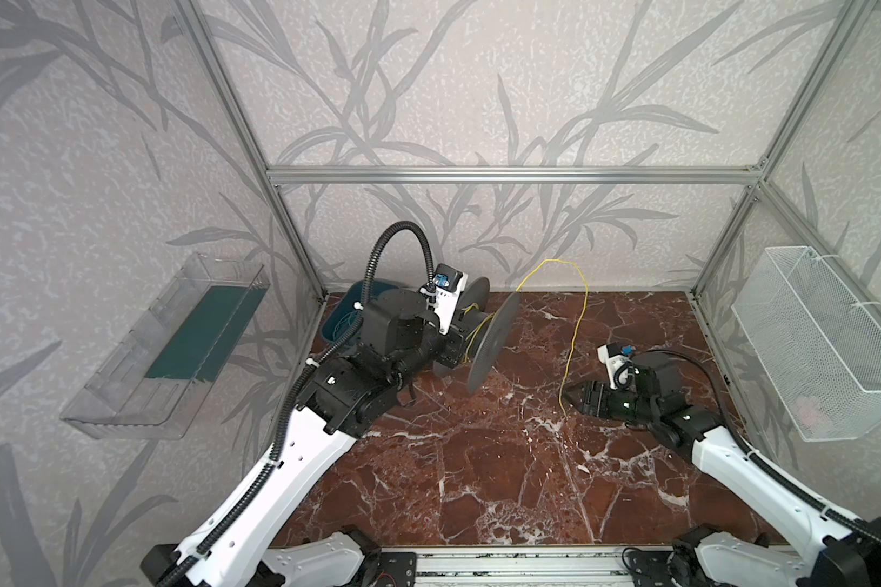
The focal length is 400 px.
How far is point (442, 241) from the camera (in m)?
1.14
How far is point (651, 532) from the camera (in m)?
0.81
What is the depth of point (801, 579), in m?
0.47
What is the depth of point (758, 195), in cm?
97.7
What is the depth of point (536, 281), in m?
1.26
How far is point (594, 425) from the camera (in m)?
0.96
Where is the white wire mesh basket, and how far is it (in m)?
(831, 369), 0.647 m
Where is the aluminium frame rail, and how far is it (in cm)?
(278, 177), 95.9 cm
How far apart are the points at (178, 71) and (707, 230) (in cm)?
125.8
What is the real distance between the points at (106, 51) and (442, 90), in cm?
53.9
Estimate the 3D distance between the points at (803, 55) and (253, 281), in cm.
116.5
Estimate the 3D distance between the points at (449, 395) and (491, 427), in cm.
13.6
